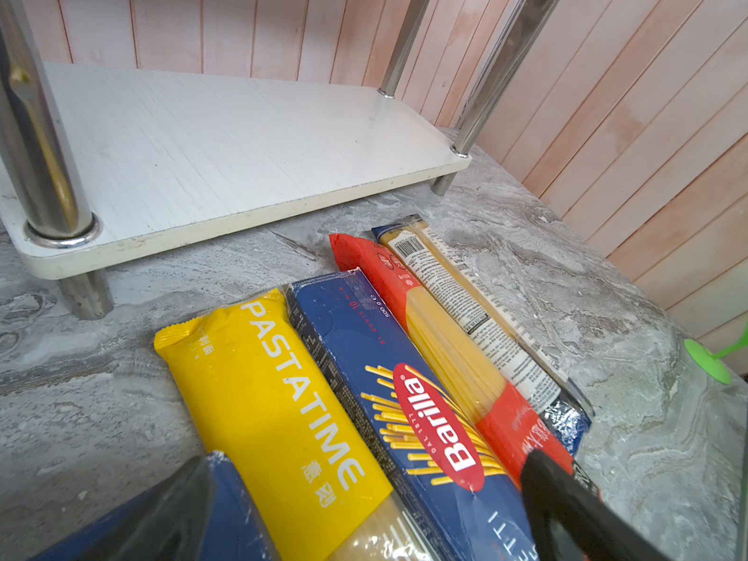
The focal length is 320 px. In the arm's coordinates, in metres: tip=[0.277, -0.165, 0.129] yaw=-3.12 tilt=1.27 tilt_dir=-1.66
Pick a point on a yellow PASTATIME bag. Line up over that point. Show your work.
Yellow PASTATIME bag: at (266, 411)
Where the gripper would land: (303, 534)
Error right in the image ~ -0.029 m
Error up in the image ~ 0.054 m
Image right, in the arm's axes = (cos(yaw), sin(yaw)) = (cos(-3.12), sin(-3.12)) = (-1.000, -0.022)
Image up, in the arm's axes = (-sin(yaw), cos(yaw)) = (0.022, -1.000)
Move = error right * image right + error up * image up = -0.029 * (-1.000, -0.022) + 0.054 * (0.022, -1.000) = (0.030, -0.053) m
New position = tip + move = (0.277, -0.165) + (0.030, -0.053) = (0.307, -0.218) m
Distance to move = sqrt(0.030**2 + (-0.053)**2) = 0.061 m
Lined up to begin with (within 0.02 m)? 0.061 >= 0.02, so no
